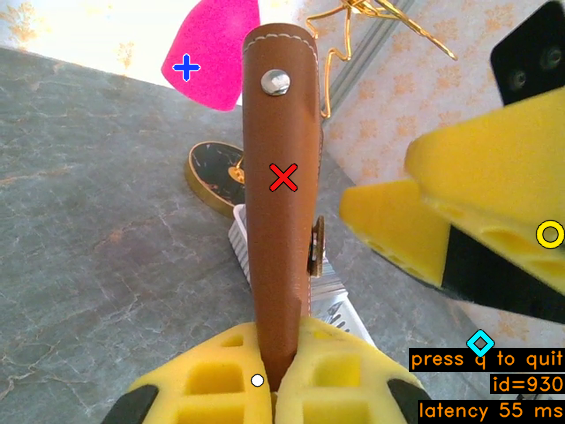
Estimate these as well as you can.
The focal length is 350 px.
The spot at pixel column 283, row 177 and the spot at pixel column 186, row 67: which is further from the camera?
The spot at pixel column 186, row 67
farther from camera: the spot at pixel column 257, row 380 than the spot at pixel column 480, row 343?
No
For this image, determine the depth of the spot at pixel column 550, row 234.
0.066 m
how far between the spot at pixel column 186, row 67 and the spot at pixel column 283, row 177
0.295 m
